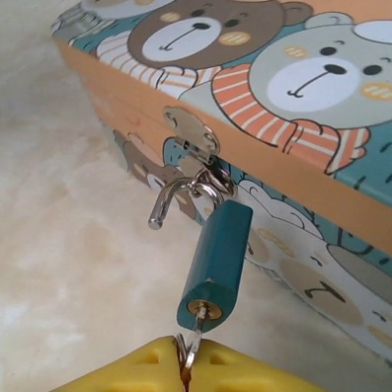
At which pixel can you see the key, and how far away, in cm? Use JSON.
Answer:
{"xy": [200, 319], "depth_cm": 8.3}

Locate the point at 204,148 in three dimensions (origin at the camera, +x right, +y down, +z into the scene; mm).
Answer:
(2, -13, 110)

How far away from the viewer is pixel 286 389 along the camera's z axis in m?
0.07

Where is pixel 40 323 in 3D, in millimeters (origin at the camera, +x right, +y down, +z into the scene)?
(-62, 51, 150)

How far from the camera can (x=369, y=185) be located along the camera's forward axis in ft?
0.24

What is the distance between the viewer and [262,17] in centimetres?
12.0

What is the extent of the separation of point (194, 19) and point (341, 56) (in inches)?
2.04

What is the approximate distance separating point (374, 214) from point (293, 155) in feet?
0.07

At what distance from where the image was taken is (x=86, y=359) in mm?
137

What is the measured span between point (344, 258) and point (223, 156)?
0.04 m

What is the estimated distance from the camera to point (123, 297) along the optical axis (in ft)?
0.49

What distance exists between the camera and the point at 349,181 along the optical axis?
76mm

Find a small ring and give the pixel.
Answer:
(179, 344)

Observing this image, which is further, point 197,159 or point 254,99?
point 197,159

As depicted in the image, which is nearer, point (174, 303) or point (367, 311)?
point (367, 311)

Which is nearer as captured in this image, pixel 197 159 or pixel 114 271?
pixel 197 159

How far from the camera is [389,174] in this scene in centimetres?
7.4

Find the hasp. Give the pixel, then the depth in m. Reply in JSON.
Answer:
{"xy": [194, 136], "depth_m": 0.109}

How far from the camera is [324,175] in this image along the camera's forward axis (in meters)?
0.08

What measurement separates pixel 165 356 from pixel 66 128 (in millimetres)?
183
